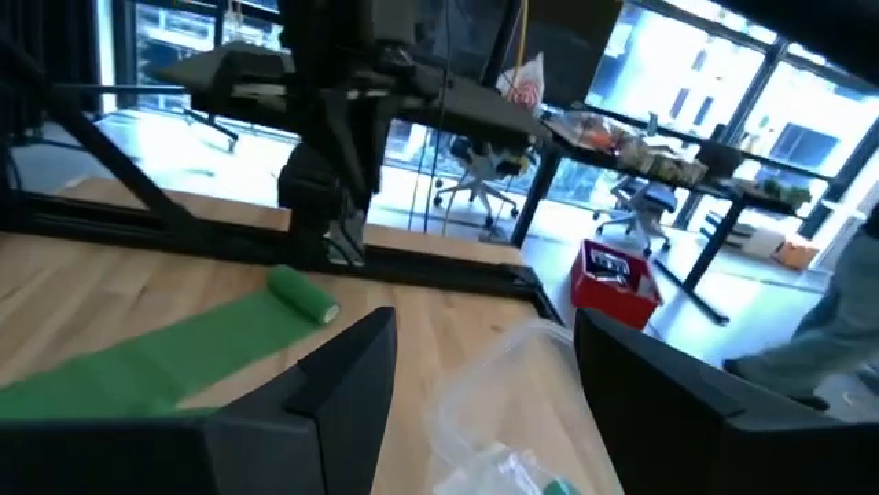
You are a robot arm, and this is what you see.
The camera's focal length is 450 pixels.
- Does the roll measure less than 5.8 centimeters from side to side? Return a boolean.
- True
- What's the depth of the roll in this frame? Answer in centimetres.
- Roughly 55.4 centimeters
